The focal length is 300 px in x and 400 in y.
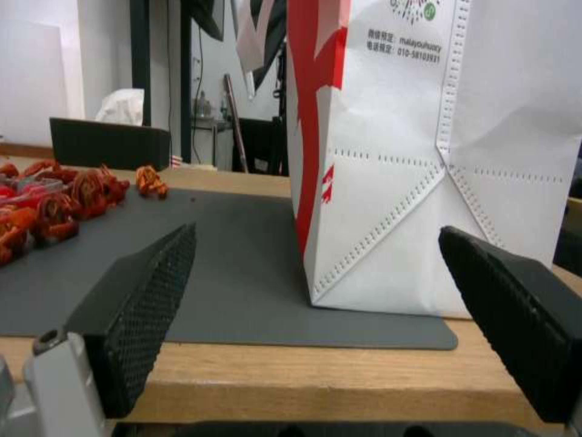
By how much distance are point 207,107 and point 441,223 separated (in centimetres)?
199.0

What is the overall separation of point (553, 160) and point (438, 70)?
0.106 metres

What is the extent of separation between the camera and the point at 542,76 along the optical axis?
214mm

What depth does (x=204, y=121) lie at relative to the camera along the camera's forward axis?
186.2cm

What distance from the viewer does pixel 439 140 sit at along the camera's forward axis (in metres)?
0.226

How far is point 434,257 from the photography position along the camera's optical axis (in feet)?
0.790

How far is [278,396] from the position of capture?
0.176 meters

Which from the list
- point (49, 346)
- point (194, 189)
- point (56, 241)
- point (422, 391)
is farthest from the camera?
point (194, 189)

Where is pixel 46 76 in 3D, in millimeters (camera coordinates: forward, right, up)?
(711, -596, 259)

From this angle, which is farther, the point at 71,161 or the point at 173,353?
the point at 71,161

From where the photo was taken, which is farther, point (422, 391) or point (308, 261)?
point (308, 261)

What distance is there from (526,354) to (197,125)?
1.919 m

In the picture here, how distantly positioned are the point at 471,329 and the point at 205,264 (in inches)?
9.68

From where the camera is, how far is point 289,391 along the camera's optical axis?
0.576 feet

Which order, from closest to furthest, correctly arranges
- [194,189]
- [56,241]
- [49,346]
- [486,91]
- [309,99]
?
[49,346] < [486,91] < [309,99] < [56,241] < [194,189]

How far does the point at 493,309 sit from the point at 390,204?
0.145 metres

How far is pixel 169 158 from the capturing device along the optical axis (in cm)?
78.9

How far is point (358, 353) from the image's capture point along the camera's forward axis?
8.04 inches

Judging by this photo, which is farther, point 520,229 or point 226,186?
point 226,186

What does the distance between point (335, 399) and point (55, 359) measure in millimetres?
151

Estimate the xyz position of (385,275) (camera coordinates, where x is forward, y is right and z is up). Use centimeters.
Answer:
(24.1, 7.7, -3.6)

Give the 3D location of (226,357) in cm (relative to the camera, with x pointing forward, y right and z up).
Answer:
(19.2, -4.2, -6.9)

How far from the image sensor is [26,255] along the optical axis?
0.285 metres
